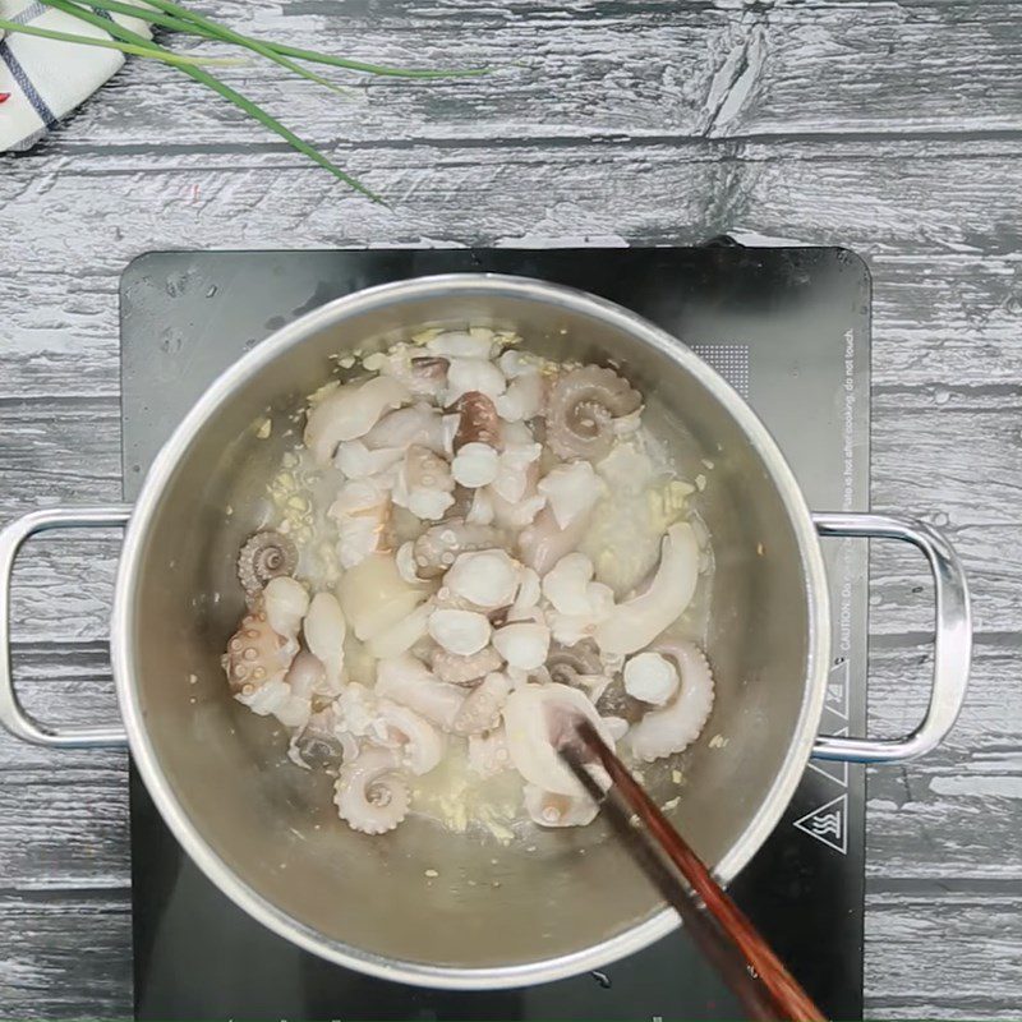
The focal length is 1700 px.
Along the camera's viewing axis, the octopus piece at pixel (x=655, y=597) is 0.661 metres out.
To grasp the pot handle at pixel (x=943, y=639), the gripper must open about 0.062 metres.
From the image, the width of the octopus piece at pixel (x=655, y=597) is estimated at 0.016 metres.
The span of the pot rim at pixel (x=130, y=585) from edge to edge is 0.244 metres.
